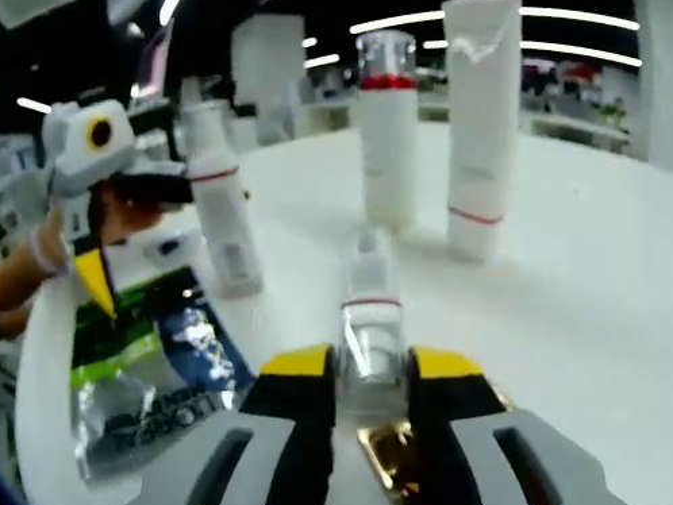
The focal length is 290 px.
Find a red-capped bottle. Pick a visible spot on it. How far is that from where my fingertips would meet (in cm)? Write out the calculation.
Where the fingertips would meet: at (397, 339), depth ≈ 12.8 cm
Red-capped bottle: at (387, 149), depth ≈ 21.4 cm
Forward = object depth - fingertip depth = 21.4 - 12.8 = 8.6 cm
Right of the fingertips ≈ -0.1 cm
Down from the fingertips ≈ -11.1 cm
Straight-line distance = sqrt(forward^2 + right^2 + down^2) = sqrt(8.6^2 + (-0.1)^2 + (-11.1)^2) = 14.0 cm
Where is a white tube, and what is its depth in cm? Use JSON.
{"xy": [480, 120], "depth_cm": 16.1}
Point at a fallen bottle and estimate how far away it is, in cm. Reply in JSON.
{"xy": [370, 316], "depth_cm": 12.2}
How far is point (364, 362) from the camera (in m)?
0.102
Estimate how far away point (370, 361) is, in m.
0.103
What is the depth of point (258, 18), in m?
3.487
